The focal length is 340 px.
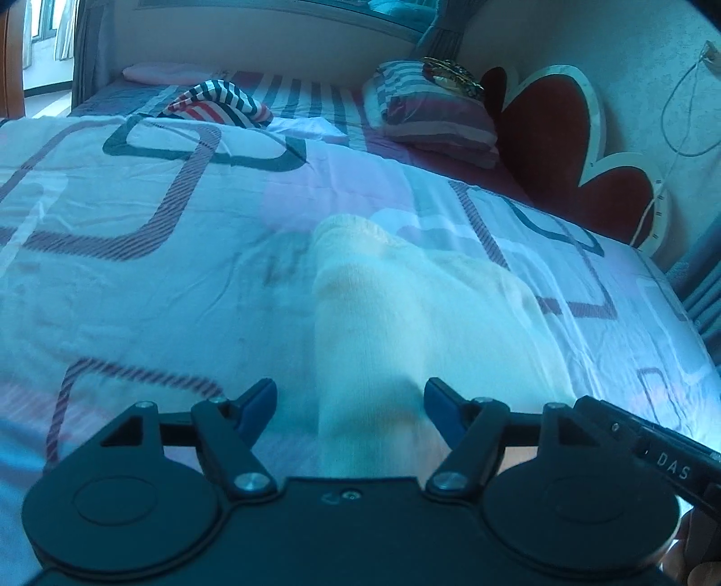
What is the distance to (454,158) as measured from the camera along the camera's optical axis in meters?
1.217

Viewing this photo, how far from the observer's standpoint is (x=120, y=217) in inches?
8.96

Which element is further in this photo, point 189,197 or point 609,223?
point 609,223

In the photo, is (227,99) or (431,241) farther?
(227,99)

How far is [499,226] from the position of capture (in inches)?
15.95

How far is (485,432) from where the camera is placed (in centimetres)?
8.0

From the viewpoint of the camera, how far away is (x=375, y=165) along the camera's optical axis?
1.304 ft

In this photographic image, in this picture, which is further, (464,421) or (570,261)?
(570,261)

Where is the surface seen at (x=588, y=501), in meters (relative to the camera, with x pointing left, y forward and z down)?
(-0.047, 0.045, 0.039)

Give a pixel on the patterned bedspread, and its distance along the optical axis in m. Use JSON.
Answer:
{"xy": [135, 271], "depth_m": 0.204}

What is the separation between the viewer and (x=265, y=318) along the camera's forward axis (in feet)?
0.708

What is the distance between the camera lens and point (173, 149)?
0.305 metres

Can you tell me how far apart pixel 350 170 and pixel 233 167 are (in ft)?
0.444

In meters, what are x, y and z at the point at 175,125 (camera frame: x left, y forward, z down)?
(0.226, 0.338, -0.229)

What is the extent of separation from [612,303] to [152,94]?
1.622m

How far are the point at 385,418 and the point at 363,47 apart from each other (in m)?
1.898

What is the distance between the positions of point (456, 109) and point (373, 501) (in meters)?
1.363

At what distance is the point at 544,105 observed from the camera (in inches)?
42.54
